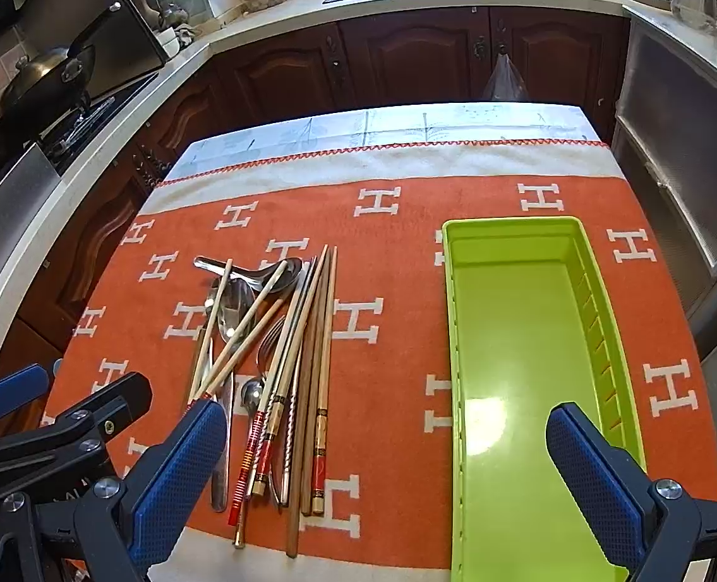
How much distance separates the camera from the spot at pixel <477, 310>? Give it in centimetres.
30.4cm.

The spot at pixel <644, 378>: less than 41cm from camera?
Yes.

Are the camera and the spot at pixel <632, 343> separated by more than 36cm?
No.

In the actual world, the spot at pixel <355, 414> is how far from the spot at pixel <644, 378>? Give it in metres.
0.228m.

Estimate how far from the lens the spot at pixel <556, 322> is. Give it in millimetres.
280mm.

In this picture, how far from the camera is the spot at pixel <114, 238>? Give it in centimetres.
60.8cm.

